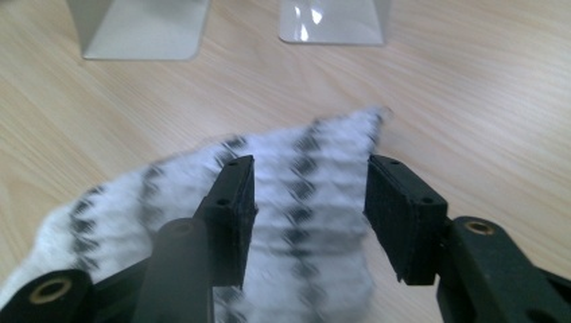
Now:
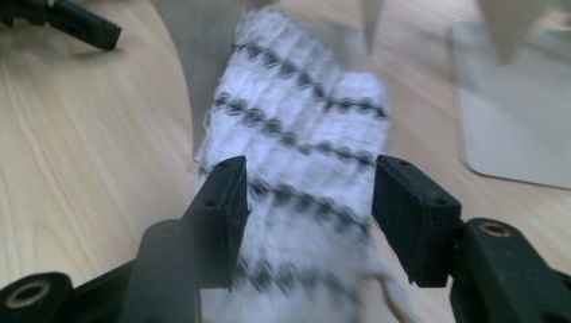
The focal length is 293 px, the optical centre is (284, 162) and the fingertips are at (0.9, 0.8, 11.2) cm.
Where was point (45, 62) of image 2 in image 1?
out of view
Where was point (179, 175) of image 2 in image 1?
[72, 69]
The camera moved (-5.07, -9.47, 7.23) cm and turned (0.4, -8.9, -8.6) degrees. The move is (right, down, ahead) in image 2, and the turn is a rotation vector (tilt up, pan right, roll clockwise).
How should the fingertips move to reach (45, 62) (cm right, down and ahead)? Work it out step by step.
Match in image 1: out of view, so can't triangulate
Estimated depth ≈ 22.0 cm
Right of the camera ≈ -18.1 cm
Down from the camera ≈ -7.6 cm
Offset = (right, down, depth) - fingertips = (-18.1, -7.6, 22.0) - (0.9, 0.8, 11.2) = (-19.0, -8.4, 10.8) cm
Is that point where the fingertips would close? no
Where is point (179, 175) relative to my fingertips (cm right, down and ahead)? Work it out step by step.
Match in image 1: (72, 69)
Lens distortion: small
Corrected for the turn = (72, 69) rotated by (-0.4, 8.9, 8.6) degrees = (149, 55)
Parallax in y = 55 - 175 = -120 px
Pixels from centre = 55 - 162 = -107 px
Depth = (focal length × move down - pixels from centre × move ahead) / parallax = (293 × (-9.47) - (-107) × 7.23) / (-120) = (-2774.71 - (-773.61)) / (-120) = -2001.1 / (-120) = 16.7 cm
Right of the camera = (x - centre x) × depth / focal length = (179 - 284) × 16.7 / 293 = -6.0 cm
Down from the camera = (y - centre y) × depth / focal length = (175 - 162) × 16.7 / 293 = 0.7 cm
Offset = (right, down, depth) - fingertips = (-6.0, 0.7, 16.7) - (0.9, 0.8, 11.2) = (-6.9, -0.1, 5.5) cm
Is that point where the fingertips would close? no
